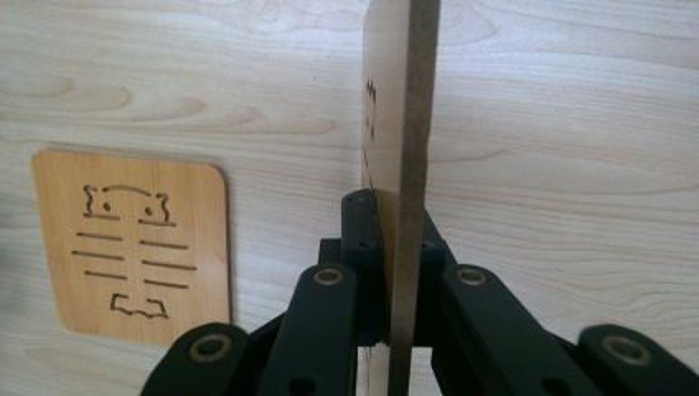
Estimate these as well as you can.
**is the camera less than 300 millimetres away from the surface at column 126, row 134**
Yes.

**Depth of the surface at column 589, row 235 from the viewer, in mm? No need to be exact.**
208 millimetres.

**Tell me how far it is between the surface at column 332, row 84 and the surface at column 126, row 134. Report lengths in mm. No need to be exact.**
142 millimetres.

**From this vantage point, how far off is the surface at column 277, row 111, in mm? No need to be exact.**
217 millimetres.

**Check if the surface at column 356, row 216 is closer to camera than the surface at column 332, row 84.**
Yes.

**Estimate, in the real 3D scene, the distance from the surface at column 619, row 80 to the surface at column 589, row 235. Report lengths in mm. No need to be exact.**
86 millimetres.

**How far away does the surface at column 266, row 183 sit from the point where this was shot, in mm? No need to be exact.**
229 millimetres.

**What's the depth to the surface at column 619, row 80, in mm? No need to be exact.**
186 millimetres.

